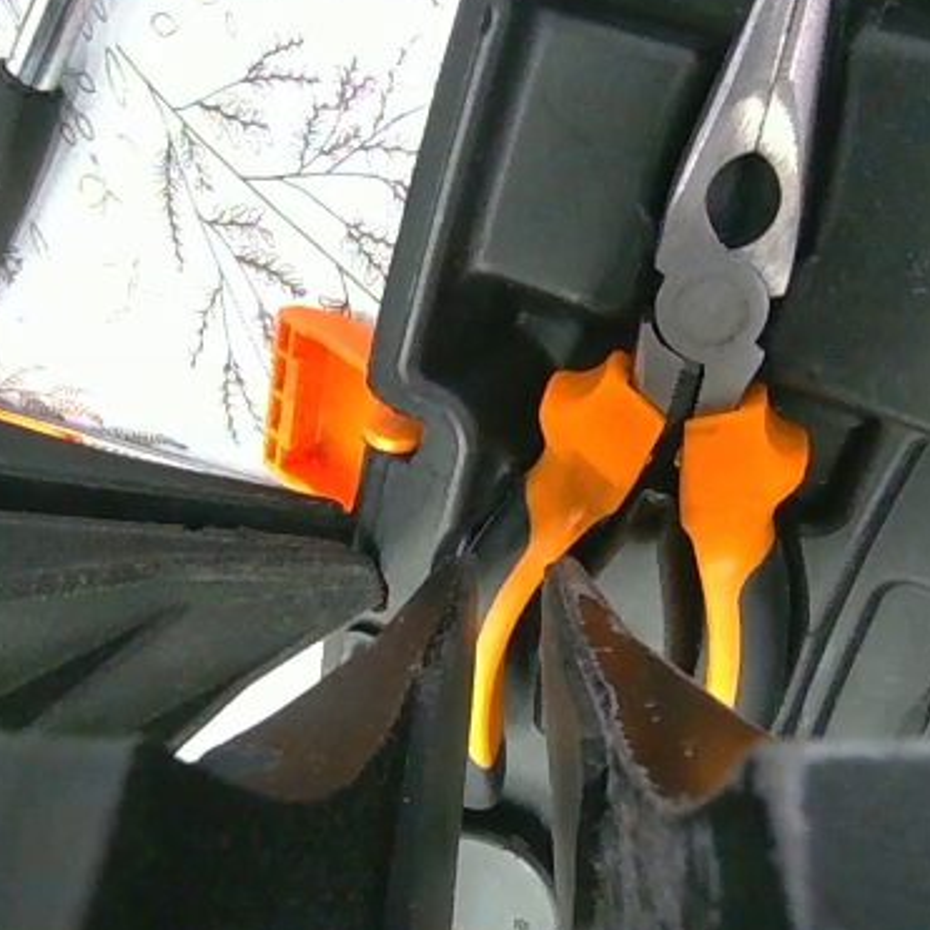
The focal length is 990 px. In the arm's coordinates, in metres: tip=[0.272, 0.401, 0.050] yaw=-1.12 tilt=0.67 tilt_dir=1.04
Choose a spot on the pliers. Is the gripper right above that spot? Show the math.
Pliers: pixel (735, 211)
Where the gripper would land: (532, 553)
Offset right in the image ≈ 0.028 m
Offset up in the image ≈ 0.054 m
Image right, in the arm's axes = (cos(yaw), sin(yaw)) = (cos(-1.12), sin(-1.12)) = (0.436, -0.900)
Image up, in the arm's axes = (-sin(yaw), cos(yaw)) = (0.900, 0.436)
Move = offset right × image right + offset up × image up = 0.028 × (0.436, -0.900) + 0.054 × (0.900, 0.436) = (0.061, -0.002) m
Target = tip + move = (0.272, 0.401) + (0.061, -0.002) = (0.333, 0.399) m
Distance to move = √(0.061² + (-0.002)²) = 0.061 m
Lined up (within 0.02 m)? 0.061 ≥ 0.02, so no
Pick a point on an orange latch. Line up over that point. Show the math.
Orange latch: pixel (322, 419)
Where the gripper would land: (532, 553)
Offset right in the image ≈ -0.058 m
Offset up in the image ≈ 0.008 m
Image right, in the arm's axes = (cos(yaw), sin(yaw)) = (cos(-1.12), sin(-1.12)) = (0.436, -0.900)
Image up, in the arm's axes = (-sin(yaw), cos(yaw)) = (0.900, 0.436)
Move = offset right × image right + offset up × image up = -0.058 × (0.436, -0.900) + 0.008 × (0.900, 0.436) = (-0.018, 0.056) m
Target = tip + move = (0.272, 0.401) + (-0.018, 0.056) = (0.254, 0.457) m
Distance to move = √((-0.018)² + 0.056²) = 0.059 m
Lined up to begin with (within 0.02 m)? 0.059 ≥ 0.02, so no
